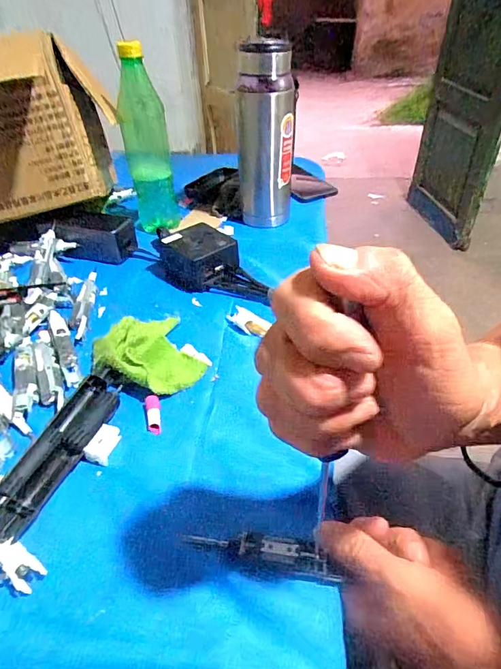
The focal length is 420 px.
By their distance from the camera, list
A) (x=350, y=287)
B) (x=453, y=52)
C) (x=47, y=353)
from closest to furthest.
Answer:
1. (x=350, y=287)
2. (x=47, y=353)
3. (x=453, y=52)

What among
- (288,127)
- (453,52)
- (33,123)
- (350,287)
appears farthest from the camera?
(453,52)

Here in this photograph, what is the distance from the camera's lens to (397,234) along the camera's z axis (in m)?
1.76

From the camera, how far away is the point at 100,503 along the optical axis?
0.31 metres

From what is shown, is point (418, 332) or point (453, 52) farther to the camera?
point (453, 52)

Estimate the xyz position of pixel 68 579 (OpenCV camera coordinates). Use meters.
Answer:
(-0.118, 0.159, 0.269)

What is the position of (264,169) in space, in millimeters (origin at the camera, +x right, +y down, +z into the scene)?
(21, -244, 617)

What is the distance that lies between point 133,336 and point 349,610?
30.4cm

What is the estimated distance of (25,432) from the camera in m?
0.35

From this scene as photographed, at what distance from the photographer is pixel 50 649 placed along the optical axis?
0.24 metres

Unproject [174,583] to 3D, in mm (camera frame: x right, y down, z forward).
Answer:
(-48, 159, 265)

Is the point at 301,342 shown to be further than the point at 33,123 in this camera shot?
No

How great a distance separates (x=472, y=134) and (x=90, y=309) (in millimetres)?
1659

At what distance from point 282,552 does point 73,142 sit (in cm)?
52.0

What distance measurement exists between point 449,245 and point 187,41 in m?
1.28

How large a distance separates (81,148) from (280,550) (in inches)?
20.74

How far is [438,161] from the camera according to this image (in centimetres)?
164.4

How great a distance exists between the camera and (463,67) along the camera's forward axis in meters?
1.65

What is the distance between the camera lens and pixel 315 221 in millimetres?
658

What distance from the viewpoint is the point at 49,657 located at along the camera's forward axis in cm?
23.9

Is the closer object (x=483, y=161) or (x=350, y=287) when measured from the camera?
(x=350, y=287)

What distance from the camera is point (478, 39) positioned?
5.003 ft

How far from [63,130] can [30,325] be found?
9.84 inches
